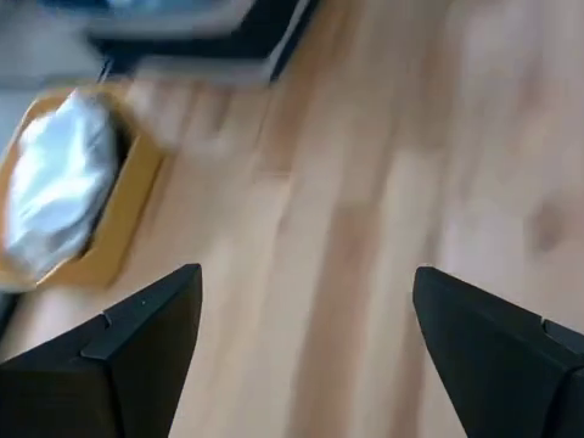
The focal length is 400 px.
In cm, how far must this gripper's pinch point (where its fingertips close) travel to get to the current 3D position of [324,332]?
20.3

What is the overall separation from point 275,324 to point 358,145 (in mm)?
172

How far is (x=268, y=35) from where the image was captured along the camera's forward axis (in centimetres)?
37.2

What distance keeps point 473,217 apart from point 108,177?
12.26 inches

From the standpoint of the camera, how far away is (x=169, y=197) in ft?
1.336

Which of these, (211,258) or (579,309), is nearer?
(579,309)

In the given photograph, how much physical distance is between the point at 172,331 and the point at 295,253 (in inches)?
10.03

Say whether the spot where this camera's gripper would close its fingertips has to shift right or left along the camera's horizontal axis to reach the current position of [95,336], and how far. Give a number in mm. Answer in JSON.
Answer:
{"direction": "left", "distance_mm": 38}

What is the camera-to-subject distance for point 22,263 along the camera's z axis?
33.5cm

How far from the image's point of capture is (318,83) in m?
0.403

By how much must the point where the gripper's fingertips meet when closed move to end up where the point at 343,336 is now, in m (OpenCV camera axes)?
(0.034, 0.068, 0.185)

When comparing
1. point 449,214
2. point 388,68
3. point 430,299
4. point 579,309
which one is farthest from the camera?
point 388,68

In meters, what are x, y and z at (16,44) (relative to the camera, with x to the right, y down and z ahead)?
(-1.889, -1.198, 2.591)

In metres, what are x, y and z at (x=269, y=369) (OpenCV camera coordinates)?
(-0.018, 0.116, 0.303)

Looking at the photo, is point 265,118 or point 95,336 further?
point 265,118

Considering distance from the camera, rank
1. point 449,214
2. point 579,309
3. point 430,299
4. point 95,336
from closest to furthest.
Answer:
point 95,336
point 430,299
point 579,309
point 449,214

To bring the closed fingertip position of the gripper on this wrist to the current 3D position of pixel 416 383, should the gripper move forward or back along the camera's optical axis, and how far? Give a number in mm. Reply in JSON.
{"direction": "forward", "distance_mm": 158}

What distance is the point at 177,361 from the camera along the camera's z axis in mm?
85

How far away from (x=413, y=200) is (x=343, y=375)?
0.145 meters

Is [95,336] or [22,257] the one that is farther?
[22,257]

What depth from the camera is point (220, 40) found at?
346mm

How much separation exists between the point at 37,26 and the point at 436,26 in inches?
123.49

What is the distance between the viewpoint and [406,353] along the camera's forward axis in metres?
0.276

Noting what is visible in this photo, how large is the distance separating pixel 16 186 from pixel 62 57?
96.79 inches

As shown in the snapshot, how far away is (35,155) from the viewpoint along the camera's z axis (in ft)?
1.181

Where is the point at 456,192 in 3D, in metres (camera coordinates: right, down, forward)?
(0.127, -0.020, 0.311)

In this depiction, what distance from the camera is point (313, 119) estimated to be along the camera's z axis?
386 mm
